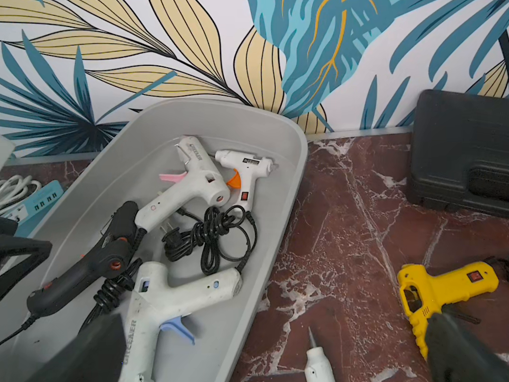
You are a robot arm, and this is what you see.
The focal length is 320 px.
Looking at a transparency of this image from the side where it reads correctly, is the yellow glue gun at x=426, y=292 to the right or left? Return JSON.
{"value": "right"}

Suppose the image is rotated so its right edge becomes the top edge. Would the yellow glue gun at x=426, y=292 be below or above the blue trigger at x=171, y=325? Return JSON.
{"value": "above"}

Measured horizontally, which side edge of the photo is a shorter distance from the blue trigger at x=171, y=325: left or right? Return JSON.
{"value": "left"}

